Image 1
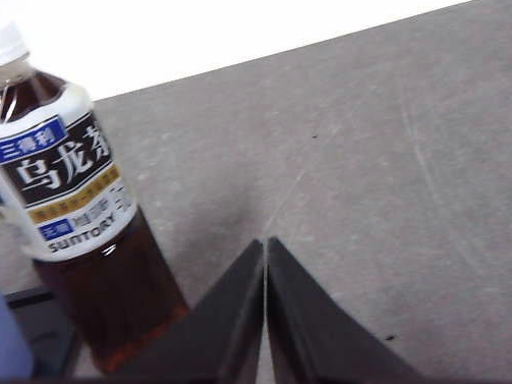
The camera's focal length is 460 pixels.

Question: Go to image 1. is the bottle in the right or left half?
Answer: Left

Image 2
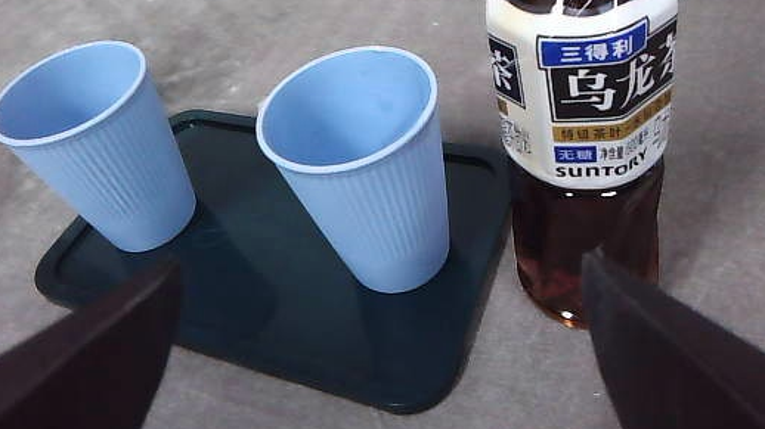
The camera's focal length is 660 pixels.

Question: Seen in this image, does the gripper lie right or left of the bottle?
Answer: Left

